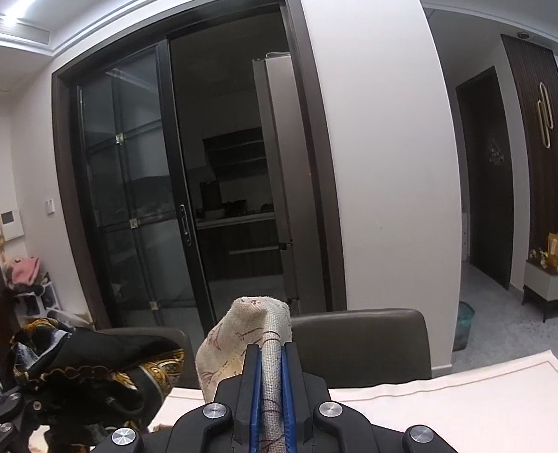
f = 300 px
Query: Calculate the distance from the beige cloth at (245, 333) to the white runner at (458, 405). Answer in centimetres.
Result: Just about 51.5 centimetres.
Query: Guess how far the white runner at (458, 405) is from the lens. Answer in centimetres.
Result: Depth: 40.0 centimetres.
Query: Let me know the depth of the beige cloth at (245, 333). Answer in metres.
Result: 0.133 metres or so.
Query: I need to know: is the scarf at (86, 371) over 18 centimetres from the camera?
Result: No.
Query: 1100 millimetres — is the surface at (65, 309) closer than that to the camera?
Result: No.
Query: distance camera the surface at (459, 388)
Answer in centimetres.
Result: Roughly 44.4 centimetres.
